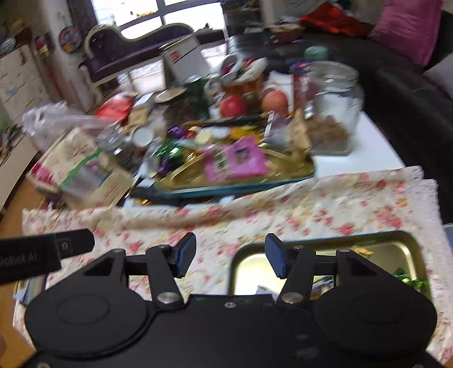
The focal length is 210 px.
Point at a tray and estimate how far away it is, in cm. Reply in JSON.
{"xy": [393, 249], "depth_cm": 26.0}
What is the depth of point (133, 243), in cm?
35.3
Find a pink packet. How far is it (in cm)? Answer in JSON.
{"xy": [241, 158], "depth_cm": 36.6}
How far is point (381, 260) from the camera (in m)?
0.26
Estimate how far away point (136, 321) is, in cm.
4.3
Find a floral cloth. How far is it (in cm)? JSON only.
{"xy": [379, 201], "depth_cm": 32.8}
